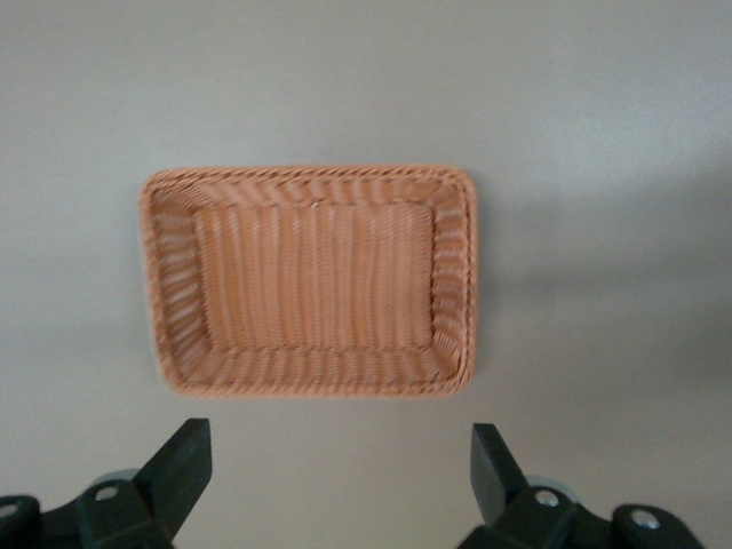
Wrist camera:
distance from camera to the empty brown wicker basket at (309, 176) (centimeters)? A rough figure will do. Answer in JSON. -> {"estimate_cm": 44}
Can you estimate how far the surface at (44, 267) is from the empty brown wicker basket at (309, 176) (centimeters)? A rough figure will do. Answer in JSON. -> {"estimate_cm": 35}
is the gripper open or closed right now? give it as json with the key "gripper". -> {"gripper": "open"}
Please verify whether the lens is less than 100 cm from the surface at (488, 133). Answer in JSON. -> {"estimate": true}
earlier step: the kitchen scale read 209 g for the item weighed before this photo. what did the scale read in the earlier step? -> the scale read 209 g.
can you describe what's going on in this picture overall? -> a woven, orange-brown rectangular container with nothing inside it sits on a plain grey surface. two black gripper fingers come in from the bottom corners of the view, and there are soft shadows on the right.
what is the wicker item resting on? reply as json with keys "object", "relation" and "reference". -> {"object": "wicker basket", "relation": "on", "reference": "plain grey surface"}
